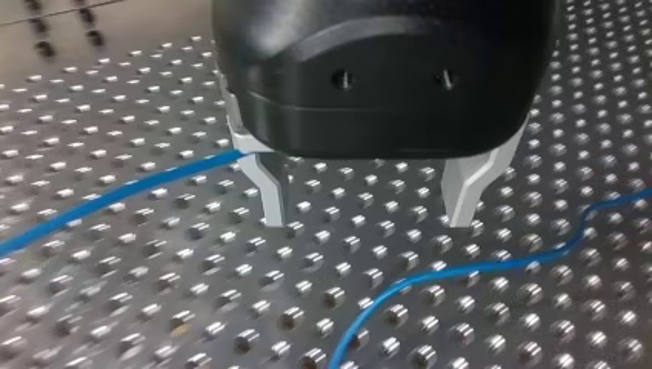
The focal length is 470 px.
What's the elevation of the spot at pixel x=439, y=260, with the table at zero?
approx. 0.0 centimeters
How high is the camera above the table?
approx. 18.6 centimeters
